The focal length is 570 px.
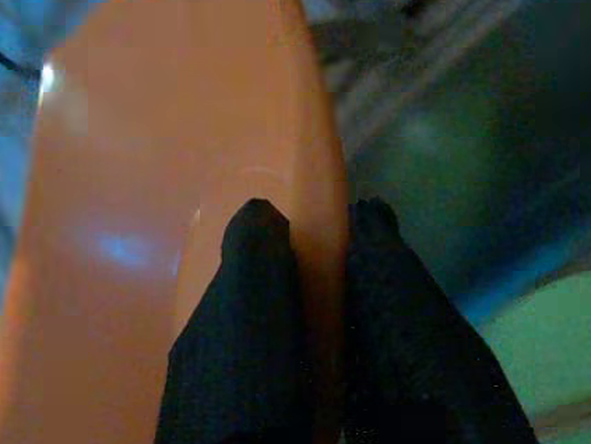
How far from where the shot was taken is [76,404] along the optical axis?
0.188 m

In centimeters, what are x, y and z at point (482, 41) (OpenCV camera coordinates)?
(10.2, -9.9, 30.9)

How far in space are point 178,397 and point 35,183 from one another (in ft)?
0.586

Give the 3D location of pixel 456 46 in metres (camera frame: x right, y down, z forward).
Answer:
(0.090, -0.099, 0.315)

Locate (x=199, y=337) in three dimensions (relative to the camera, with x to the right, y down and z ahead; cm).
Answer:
(-1.2, 1.4, 6.7)

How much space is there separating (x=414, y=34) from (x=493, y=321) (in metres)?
0.179

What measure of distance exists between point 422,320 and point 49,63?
177 mm

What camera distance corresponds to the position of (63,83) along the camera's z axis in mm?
202

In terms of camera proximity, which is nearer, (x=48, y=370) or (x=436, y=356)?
(x=436, y=356)

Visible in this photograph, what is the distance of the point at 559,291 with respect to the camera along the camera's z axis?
31.0 centimetres

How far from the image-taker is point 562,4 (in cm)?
29.3

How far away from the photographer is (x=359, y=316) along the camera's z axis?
2.90 inches

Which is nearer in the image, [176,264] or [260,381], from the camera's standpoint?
[260,381]

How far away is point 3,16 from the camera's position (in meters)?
0.377

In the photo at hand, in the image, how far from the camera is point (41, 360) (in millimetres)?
198

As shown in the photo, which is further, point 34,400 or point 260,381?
point 34,400

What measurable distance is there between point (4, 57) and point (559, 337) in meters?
0.405

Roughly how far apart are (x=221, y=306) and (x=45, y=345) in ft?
0.516

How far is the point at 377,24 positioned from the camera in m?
0.344

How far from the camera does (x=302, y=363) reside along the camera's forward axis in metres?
0.065
